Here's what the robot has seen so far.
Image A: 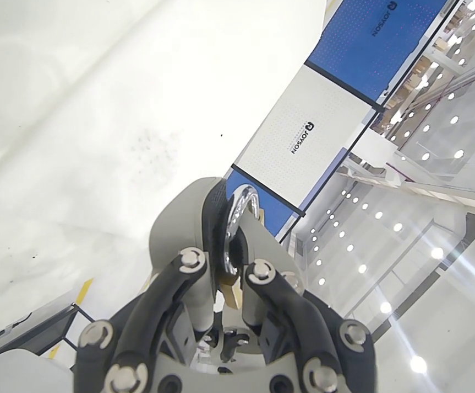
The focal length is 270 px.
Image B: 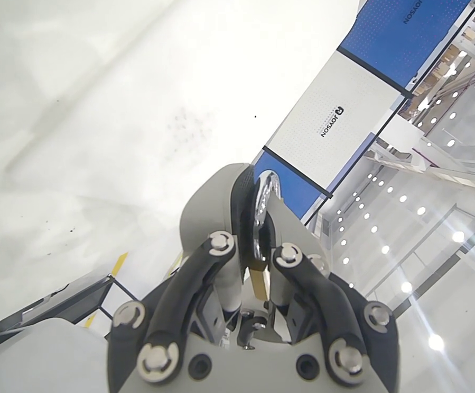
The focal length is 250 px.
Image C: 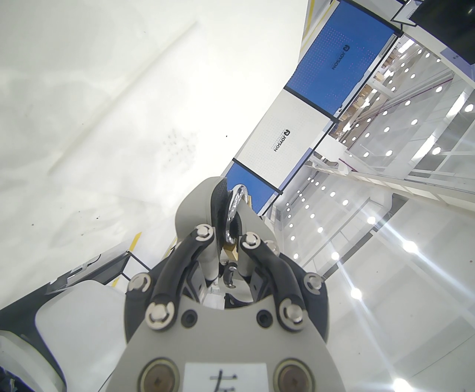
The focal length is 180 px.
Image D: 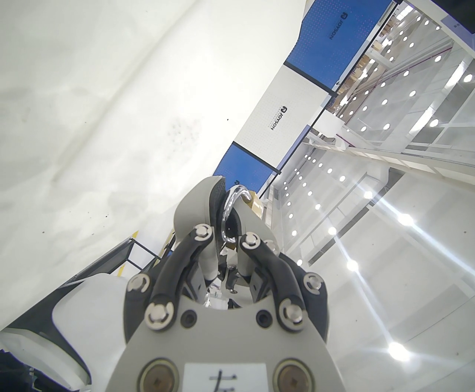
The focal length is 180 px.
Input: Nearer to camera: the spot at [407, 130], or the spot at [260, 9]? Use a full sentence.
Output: Of the spot at [407, 130] and the spot at [260, 9], the one in front from the camera's view is the spot at [260, 9].
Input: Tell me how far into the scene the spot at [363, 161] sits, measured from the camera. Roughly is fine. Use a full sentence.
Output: The photo places the spot at [363, 161] at a depth of 29 ft.
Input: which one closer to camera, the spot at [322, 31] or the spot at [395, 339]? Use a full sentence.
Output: Of the two, the spot at [322, 31] and the spot at [395, 339], the one nearest the camera is the spot at [322, 31].
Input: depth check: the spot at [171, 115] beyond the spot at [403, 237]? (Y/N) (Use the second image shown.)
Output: N
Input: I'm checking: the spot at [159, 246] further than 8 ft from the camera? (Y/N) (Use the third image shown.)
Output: Y
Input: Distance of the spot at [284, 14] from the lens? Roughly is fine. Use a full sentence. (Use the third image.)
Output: The camera sees the spot at [284, 14] at a depth of 1 ft.
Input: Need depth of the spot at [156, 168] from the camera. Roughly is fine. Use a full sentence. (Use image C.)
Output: The spot at [156, 168] appears at a camera distance of 1 ft.
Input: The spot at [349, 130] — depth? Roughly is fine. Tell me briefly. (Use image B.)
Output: The depth of the spot at [349, 130] is 9 ft.
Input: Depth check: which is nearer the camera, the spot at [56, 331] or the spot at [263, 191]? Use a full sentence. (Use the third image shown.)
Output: From the camera's viewpoint, the closer of the spot at [56, 331] and the spot at [263, 191] is the spot at [56, 331].
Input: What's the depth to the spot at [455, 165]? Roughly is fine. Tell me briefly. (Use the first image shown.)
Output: The spot at [455, 165] is at a depth of 27 ft.
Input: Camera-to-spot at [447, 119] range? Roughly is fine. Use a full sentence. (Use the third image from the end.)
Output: From the lens, the spot at [447, 119] is about 29 ft away.
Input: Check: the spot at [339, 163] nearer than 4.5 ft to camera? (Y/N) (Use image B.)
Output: N
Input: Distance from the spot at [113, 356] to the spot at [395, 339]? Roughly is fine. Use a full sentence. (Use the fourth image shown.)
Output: The Euclidean distance from the spot at [395, 339] to the spot at [113, 356] measures 30 ft.
